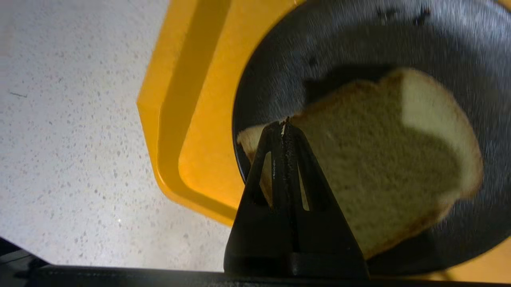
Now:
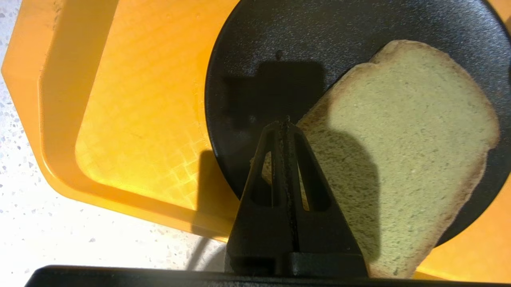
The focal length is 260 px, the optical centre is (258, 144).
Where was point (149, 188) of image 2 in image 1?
[232, 199]
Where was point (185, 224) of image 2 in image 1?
hidden
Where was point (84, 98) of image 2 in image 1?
[187, 122]
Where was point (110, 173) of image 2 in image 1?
[203, 184]
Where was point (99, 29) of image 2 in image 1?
[202, 67]
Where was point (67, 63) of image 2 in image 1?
[178, 96]
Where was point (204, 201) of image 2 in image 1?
hidden
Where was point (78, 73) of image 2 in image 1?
[185, 103]
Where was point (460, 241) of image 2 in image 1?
out of view
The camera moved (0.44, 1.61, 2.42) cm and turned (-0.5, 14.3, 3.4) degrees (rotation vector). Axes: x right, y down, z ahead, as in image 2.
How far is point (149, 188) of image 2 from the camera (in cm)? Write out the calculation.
Same point in image 1: (232, 199)
Lens distortion: small
With the camera's turn undone = (232, 199) rotated by (0.5, -14.3, -3.4) degrees = (167, 203)
Shift in x = 167 − 149 = 18 px
Pixels from centre = 167 − 258 = -91 px
Depth = (focal length × move right − pixels from centre × move ahead) / shift = (260 × 0.44 − (-91) × 2.42) / 18 = (114.4 − (-220.22)) / 18 = 334.62 / 18 = 18.6 cm
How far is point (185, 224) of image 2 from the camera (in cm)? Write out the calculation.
Same point in image 1: hidden, so can't triangulate
Depth ≈ 16.7 cm
